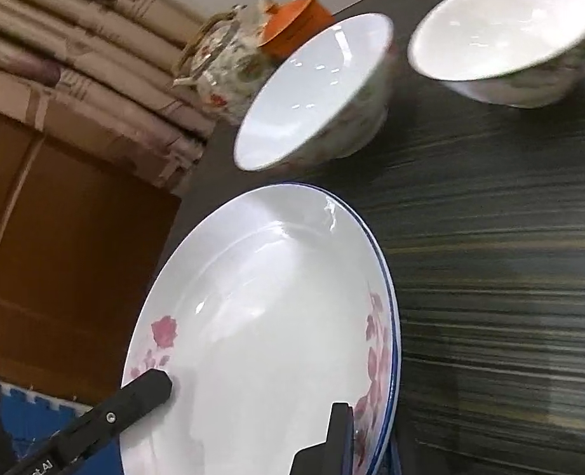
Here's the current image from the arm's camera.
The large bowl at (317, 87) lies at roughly 32cm from the camera.
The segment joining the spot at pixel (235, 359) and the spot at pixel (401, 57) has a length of 28cm.
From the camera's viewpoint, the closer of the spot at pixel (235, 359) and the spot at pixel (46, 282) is the spot at pixel (235, 359).
